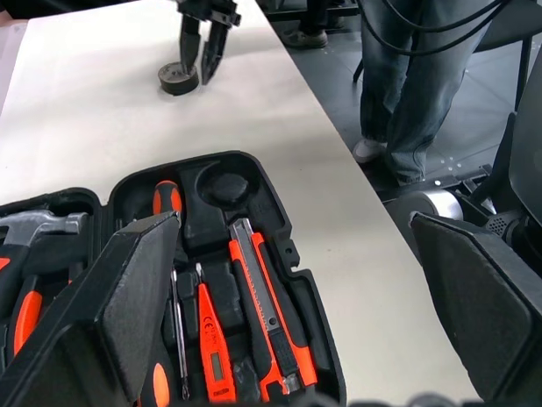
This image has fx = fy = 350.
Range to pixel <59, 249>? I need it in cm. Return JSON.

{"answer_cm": 27.1}

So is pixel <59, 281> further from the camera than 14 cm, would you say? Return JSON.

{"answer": true}

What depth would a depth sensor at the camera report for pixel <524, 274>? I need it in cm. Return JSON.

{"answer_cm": 6.6}

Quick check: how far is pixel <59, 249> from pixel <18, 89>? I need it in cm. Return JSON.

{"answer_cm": 30.2}

